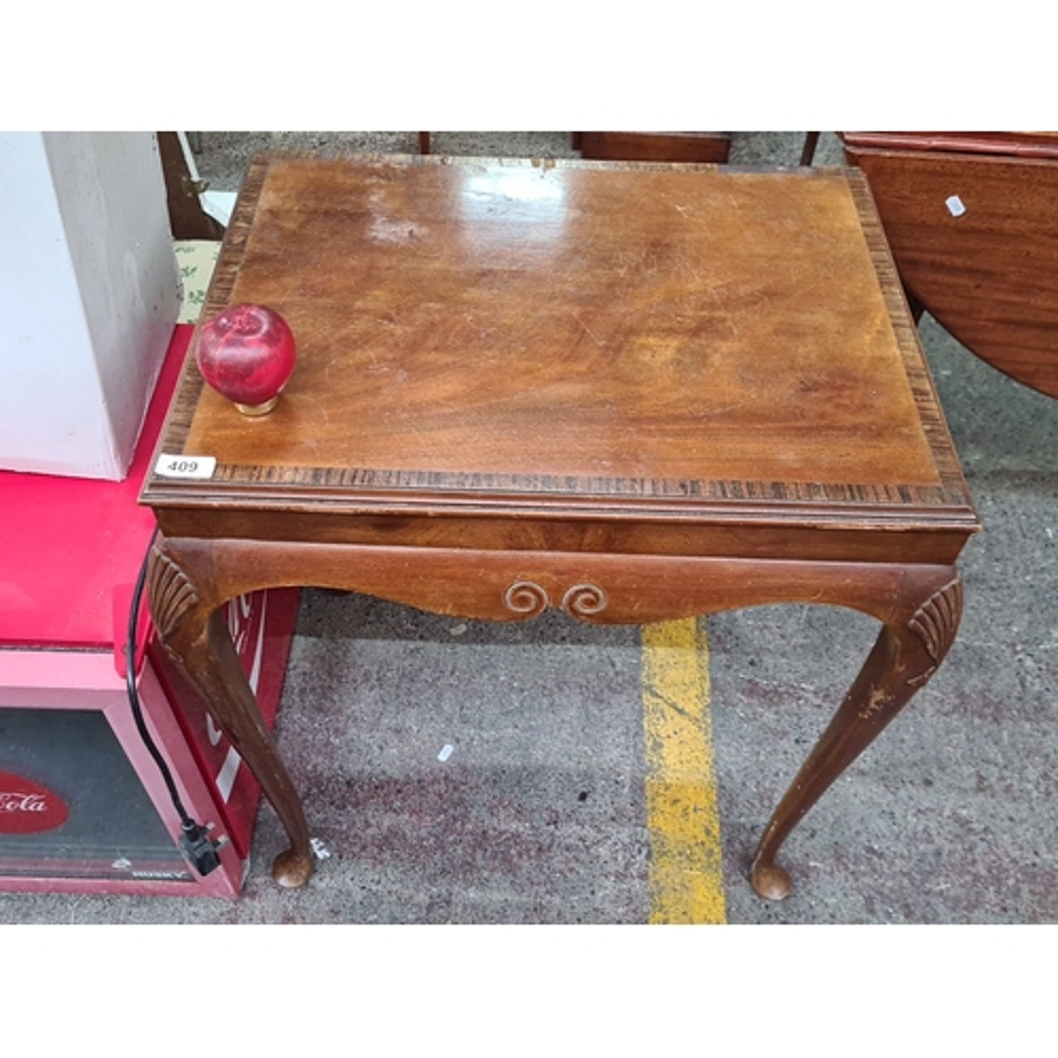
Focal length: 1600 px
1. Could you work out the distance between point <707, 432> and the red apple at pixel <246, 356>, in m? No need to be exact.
My estimate is 0.36 m.
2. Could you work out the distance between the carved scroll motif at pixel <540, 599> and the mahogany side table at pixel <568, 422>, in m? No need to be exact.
My estimate is 0.14 m.
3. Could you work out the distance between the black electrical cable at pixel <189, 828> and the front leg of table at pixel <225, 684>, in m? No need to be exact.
My estimate is 0.22 m.
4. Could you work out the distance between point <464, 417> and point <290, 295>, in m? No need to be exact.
My estimate is 0.20 m.
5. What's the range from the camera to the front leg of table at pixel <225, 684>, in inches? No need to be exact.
The depth is 53 in.
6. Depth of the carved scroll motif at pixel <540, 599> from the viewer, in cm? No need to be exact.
I'd estimate 127 cm.
